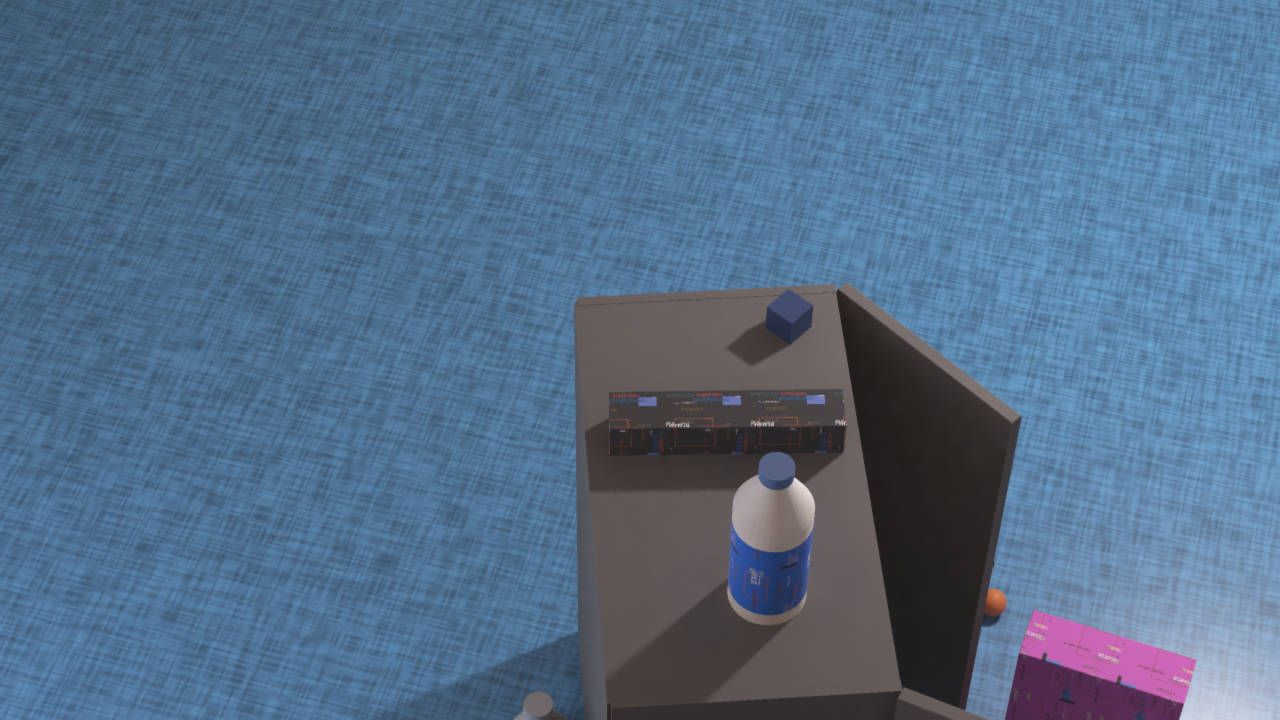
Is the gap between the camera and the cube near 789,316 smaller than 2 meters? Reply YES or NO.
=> NO.
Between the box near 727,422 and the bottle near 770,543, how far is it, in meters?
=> 0.21 meters.
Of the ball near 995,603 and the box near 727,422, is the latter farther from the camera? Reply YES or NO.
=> NO.
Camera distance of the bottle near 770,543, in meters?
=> 2.24 meters.
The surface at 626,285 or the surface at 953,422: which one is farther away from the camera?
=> The surface at 626,285.
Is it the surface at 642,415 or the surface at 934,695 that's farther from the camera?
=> The surface at 934,695.
